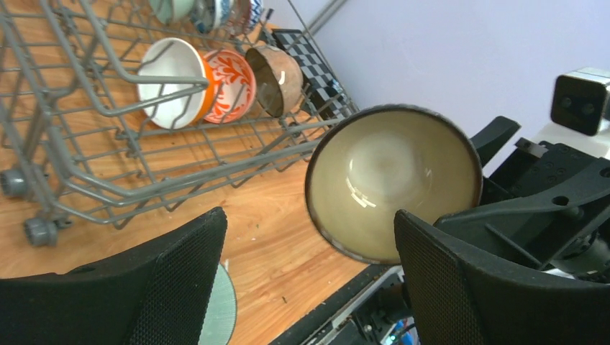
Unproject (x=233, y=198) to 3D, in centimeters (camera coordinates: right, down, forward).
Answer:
(-12.2, 3.5, 49.0)

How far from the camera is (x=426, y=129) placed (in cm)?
20.6

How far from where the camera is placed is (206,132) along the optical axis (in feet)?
1.676

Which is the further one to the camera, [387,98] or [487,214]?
[387,98]

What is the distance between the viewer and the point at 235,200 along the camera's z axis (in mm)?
490

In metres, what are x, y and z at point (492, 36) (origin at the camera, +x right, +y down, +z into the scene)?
(0.427, -0.327, 0.721)

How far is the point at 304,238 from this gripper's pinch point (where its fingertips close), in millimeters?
417

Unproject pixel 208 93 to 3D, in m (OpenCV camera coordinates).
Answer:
(-0.131, -0.105, 0.398)

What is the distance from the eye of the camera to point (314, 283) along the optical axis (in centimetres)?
52.0

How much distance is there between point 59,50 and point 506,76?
2.782 ft

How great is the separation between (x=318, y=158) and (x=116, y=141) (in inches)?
12.69

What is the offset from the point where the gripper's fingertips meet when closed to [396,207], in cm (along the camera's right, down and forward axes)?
(6.5, 0.5, 8.3)

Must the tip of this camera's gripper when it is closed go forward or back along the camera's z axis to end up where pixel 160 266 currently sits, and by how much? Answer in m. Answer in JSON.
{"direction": "back", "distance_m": 0.063}

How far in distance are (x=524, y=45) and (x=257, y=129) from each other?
0.623 meters

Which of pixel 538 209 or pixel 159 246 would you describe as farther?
pixel 538 209

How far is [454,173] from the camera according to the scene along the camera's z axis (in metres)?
0.218

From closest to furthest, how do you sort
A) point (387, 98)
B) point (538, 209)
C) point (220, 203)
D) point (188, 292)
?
point (188, 292)
point (538, 209)
point (220, 203)
point (387, 98)

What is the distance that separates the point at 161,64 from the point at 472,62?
0.697 m

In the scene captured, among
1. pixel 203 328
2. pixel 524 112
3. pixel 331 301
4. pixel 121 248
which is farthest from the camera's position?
pixel 524 112

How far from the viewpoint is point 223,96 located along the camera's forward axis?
1.631 ft

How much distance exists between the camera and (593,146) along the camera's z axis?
0.225 meters

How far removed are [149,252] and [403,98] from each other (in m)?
0.862

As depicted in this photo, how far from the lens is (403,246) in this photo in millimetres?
137

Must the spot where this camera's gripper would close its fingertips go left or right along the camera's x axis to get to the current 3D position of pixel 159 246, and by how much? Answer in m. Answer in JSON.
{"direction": "left", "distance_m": 0.045}

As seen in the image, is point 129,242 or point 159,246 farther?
point 129,242

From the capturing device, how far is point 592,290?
45 mm

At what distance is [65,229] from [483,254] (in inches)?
14.91
